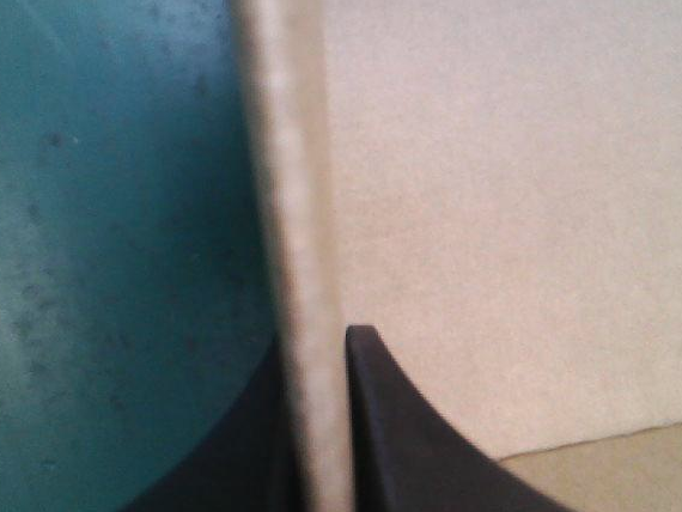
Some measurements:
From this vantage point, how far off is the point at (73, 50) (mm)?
About 150 millimeters.
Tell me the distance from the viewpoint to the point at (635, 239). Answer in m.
About 0.19 meters.
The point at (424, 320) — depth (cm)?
About 18 centimeters.
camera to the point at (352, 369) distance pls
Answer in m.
About 0.10 meters.
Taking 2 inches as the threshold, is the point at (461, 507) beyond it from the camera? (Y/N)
Y.
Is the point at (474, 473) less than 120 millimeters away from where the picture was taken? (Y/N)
Y.
